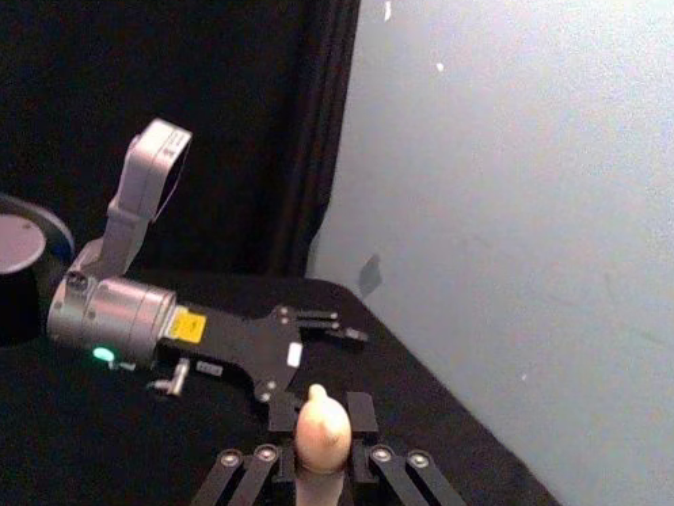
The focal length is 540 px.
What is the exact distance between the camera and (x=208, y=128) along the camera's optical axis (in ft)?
3.009

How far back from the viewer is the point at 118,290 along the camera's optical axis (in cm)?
35.8

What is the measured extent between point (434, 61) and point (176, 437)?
0.578 metres

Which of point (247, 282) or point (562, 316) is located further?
point (247, 282)

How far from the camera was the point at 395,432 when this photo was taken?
55.9 centimetres

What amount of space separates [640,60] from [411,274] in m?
0.384

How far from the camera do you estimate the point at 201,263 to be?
3.265 feet

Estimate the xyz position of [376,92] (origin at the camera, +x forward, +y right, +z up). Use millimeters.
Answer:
(880, 64, 264)

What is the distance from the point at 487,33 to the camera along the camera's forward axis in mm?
648

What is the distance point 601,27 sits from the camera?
50.7 cm

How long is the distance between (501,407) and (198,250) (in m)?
0.609

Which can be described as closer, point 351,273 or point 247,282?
point 247,282

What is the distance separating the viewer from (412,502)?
0.121 m

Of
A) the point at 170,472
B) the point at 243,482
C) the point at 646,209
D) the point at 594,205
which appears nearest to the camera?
the point at 243,482

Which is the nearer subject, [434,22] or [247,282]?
[434,22]

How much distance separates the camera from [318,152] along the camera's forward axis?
98.4 centimetres

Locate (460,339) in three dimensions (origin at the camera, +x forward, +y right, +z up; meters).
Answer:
(0.661, 0.148, -0.105)

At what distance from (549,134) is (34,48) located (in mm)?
728

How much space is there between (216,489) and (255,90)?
2.923 ft

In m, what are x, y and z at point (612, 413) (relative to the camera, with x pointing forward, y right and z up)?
(0.479, 0.235, -0.137)

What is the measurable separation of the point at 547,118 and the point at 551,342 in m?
0.227

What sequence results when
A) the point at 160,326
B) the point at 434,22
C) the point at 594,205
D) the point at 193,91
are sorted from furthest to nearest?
the point at 193,91, the point at 434,22, the point at 594,205, the point at 160,326

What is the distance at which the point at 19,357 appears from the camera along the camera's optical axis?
0.519 m
